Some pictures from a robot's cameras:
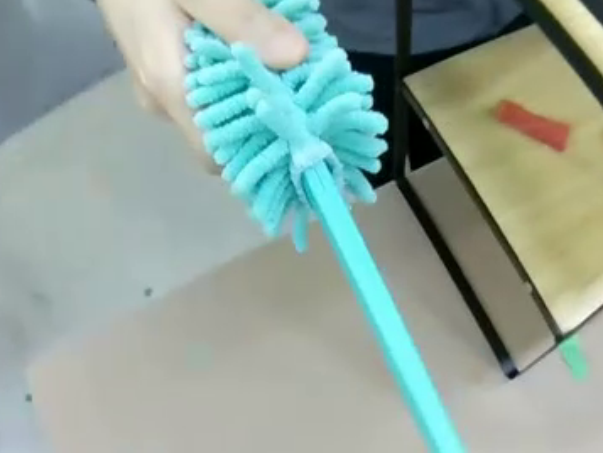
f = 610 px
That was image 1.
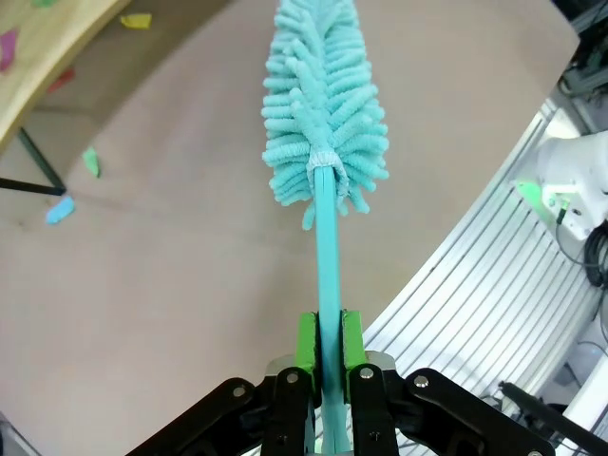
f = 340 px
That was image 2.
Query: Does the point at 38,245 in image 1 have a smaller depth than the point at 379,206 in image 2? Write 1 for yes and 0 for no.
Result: 0
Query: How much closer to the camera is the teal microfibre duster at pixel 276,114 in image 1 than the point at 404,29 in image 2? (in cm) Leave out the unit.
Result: 14.9
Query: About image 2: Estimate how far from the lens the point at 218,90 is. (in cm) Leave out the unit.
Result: 37.7
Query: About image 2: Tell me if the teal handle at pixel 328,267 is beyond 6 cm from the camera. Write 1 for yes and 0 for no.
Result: 1
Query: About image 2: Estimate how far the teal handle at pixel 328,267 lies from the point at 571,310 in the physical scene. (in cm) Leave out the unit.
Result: 73.5
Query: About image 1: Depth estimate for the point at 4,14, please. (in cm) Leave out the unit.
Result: 203.7
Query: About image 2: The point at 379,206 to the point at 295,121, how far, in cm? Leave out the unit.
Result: 25.5
